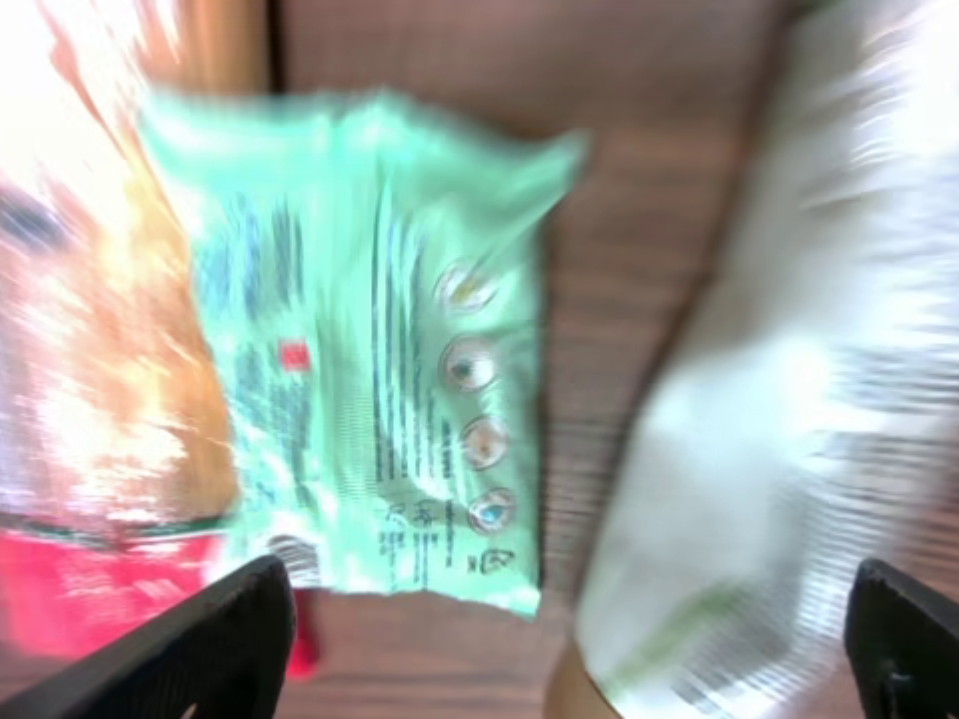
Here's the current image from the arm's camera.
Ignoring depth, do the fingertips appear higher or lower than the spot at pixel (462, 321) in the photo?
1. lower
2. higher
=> 1
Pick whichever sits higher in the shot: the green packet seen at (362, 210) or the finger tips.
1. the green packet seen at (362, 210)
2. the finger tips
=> 1
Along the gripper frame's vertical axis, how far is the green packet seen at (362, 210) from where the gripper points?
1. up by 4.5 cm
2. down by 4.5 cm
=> 1
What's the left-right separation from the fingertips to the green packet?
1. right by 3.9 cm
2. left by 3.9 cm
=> 2
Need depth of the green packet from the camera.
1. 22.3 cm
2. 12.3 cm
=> 2
